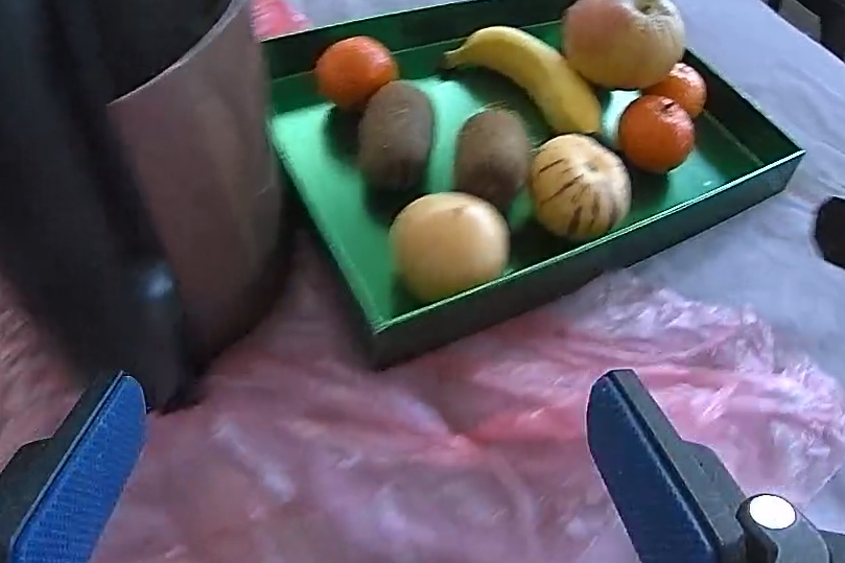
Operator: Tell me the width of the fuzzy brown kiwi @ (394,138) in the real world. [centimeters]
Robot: Probably around 3.9 cm.
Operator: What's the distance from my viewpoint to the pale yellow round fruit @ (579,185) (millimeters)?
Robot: The pale yellow round fruit @ (579,185) sits about 292 mm away.
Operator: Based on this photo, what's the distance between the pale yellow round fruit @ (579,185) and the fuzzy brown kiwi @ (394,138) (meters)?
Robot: Roughly 0.096 m.
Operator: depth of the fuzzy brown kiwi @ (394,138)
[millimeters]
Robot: I'd say 326 mm.
